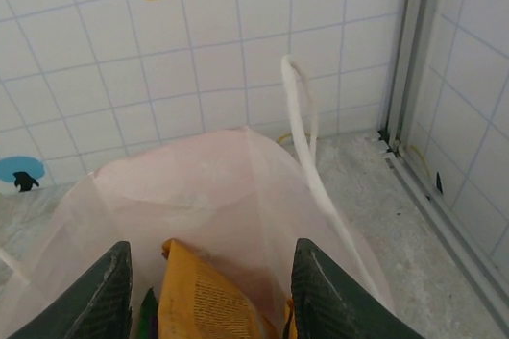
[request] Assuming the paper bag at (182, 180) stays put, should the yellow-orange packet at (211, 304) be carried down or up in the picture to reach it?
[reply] up
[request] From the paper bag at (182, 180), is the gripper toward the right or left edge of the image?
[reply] right
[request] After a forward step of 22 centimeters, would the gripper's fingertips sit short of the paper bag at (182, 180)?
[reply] No
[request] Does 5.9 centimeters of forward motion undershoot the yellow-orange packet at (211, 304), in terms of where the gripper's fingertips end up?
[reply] Yes
